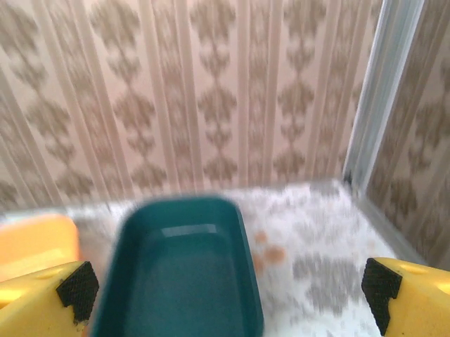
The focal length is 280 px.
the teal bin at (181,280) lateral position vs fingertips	6cm to the left
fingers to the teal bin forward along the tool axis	20cm
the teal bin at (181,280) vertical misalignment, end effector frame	22cm down
